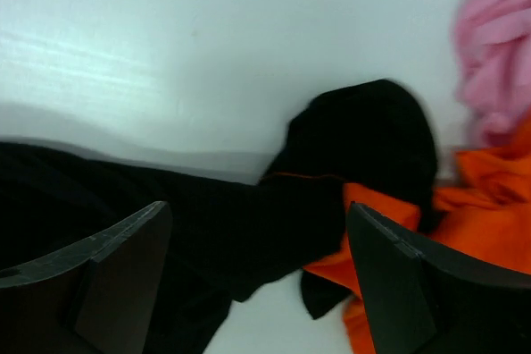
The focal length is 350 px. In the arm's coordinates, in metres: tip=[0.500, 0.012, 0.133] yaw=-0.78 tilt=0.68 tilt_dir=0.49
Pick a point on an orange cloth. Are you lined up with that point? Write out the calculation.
Orange cloth: at (494, 220)
Spot straight below the gripper: (220, 153)
Error right in the picture: about 0.214 m
Error up in the picture: about -0.056 m
Picture right, in the arm's axes = (cos(yaw), sin(yaw)) = (cos(-0.78), sin(-0.78)) = (0.711, -0.703)
Picture up, in the arm's axes = (-sin(yaw), cos(yaw)) = (0.703, 0.711)
Move = error right * picture right + error up * picture up = 0.214 * (0.711, -0.703) + (-0.056) * (0.703, 0.711) = (0.113, -0.190) m
Goal = tip + move = (0.500, 0.012) + (0.113, -0.190) = (0.613, -0.178) m
Length of the move = sqrt(0.113^2 + (-0.190)^2) = 0.221 m
Lined up (within 0.02 m)? 0.221 >= 0.02, so no
